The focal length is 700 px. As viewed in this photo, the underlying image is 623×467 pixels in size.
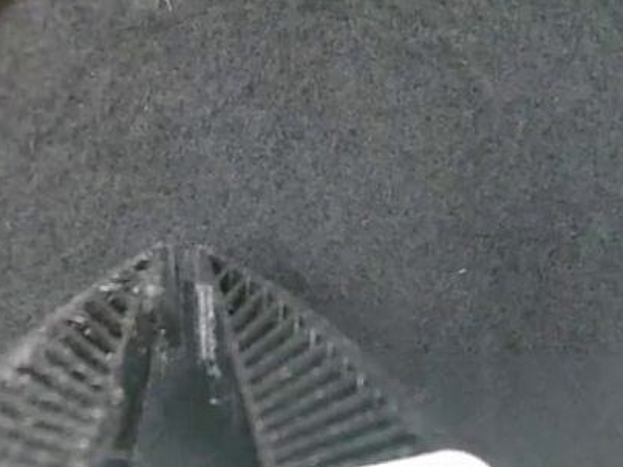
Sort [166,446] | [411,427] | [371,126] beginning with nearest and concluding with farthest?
[411,427] → [166,446] → [371,126]

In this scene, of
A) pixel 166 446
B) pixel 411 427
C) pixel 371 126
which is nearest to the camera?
pixel 411 427

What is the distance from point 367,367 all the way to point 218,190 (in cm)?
6.0

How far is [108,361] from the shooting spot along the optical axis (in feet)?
0.319

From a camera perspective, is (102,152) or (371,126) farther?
(371,126)

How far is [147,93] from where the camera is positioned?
143 millimetres

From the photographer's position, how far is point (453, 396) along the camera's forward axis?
0.163 meters

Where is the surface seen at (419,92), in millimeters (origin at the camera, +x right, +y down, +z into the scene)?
(25, -33, 165)

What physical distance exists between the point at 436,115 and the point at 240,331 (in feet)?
0.270

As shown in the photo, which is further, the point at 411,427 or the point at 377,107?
the point at 377,107

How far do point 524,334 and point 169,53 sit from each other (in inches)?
4.02

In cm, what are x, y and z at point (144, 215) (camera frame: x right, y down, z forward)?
(-3.4, -0.3, 14.2)

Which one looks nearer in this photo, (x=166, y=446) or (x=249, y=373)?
(x=249, y=373)

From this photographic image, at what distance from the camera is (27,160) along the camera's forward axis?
0.134 metres

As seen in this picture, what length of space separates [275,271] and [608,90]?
0.317 feet

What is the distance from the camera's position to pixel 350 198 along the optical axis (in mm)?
157

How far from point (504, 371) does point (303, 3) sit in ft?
0.309

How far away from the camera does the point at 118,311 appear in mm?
109

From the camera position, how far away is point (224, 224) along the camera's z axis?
0.484 ft

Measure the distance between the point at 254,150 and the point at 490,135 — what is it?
0.190 ft

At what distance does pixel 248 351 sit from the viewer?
0.104m

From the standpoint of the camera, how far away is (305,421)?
0.302 feet

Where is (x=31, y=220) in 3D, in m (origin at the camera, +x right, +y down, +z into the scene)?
(-0.055, -0.002, 0.134)
